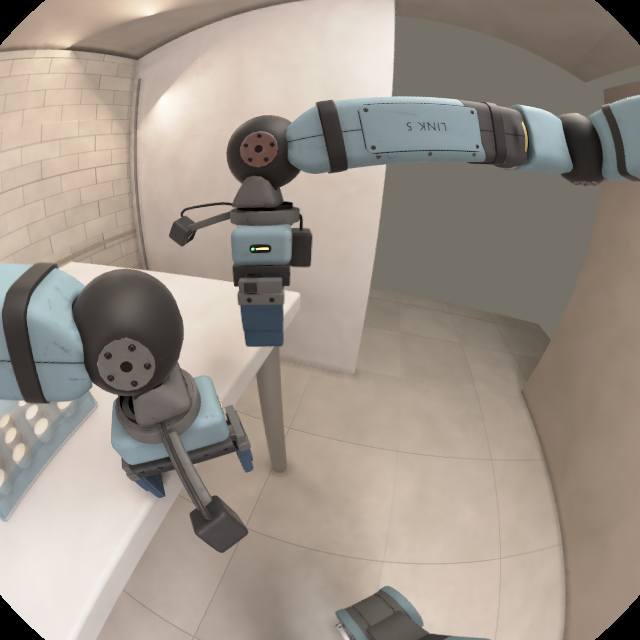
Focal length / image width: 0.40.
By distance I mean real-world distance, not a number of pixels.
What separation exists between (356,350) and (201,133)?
1.52m

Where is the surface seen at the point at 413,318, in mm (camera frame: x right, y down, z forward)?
(850, -14, 2207)

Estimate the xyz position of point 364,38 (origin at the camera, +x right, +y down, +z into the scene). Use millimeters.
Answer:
(197, -1246, 610)

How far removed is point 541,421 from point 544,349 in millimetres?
1248

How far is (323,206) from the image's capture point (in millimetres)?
1094

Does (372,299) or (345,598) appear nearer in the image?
(345,598)

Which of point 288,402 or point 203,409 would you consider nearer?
point 203,409

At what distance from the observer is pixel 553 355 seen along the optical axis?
43.79 inches

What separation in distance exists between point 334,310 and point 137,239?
1.52 m

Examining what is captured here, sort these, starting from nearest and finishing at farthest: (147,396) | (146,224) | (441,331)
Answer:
(147,396) < (146,224) < (441,331)

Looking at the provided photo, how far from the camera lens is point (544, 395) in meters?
1.12

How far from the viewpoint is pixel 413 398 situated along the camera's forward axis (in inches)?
54.85

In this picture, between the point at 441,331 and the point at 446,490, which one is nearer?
the point at 446,490

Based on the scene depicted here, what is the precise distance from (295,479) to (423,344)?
1390 mm

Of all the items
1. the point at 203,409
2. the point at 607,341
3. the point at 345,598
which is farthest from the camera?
the point at 607,341

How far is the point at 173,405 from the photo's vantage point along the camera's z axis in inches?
5.20

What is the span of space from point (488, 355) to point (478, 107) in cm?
210.7

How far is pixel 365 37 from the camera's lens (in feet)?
1.99

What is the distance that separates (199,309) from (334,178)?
2.802 ft

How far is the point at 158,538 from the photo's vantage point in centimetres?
59.5

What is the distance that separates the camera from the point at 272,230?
203mm

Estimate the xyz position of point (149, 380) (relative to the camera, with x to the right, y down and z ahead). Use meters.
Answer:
(-0.091, 0.032, 0.112)

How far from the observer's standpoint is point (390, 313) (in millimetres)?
2256
